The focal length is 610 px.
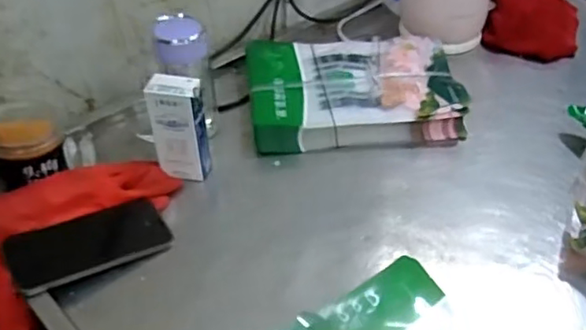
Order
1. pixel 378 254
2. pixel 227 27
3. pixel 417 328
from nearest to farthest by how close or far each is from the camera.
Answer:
pixel 417 328
pixel 378 254
pixel 227 27

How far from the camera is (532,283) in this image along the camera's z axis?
666 millimetres

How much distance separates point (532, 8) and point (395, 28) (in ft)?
0.764

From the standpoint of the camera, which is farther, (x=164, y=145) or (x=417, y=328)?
(x=164, y=145)

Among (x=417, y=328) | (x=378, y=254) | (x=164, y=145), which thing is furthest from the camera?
(x=164, y=145)

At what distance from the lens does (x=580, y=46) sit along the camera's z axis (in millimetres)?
973

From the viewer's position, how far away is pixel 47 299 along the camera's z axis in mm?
648

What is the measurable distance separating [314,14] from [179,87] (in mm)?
352

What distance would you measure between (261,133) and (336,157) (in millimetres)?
103

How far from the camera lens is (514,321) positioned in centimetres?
63.5

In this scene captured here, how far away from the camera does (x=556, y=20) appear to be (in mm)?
965

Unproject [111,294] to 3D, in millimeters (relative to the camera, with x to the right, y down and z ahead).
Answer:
(-189, 138, 681)

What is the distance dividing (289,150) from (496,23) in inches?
16.58

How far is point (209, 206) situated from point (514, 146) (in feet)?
1.371

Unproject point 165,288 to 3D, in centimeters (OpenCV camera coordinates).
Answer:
(-13.6, 13.7, 69.4)

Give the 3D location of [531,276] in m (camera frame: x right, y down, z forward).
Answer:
(0.277, 0.131, 0.670)

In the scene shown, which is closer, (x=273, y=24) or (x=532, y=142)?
(x=532, y=142)

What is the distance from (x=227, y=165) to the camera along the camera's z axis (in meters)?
0.815

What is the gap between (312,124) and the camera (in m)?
0.808

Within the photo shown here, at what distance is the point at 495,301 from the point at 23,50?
0.629 meters

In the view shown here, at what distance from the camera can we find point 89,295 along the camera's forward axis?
679mm

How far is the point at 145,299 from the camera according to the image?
681 millimetres
